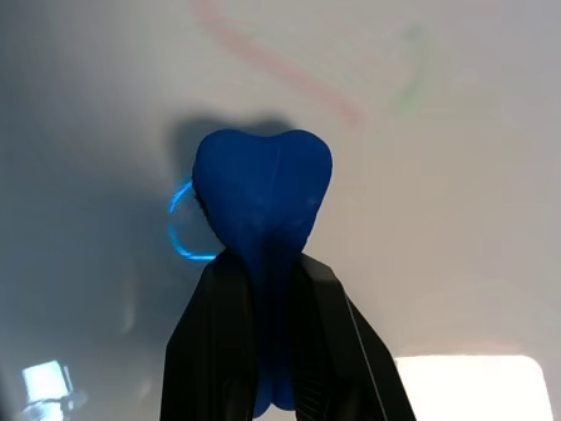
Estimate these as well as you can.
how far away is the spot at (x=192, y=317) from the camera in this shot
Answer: I'd say 3.9 inches.
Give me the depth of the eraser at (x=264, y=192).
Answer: The eraser at (x=264, y=192) sits about 5.2 inches away.
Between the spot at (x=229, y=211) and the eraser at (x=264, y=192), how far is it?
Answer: roughly 0.4 inches
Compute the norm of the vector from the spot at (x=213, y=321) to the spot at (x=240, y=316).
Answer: Around 0.2 inches, point to point.
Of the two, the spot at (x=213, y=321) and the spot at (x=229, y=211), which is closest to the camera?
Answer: That's the spot at (x=213, y=321).
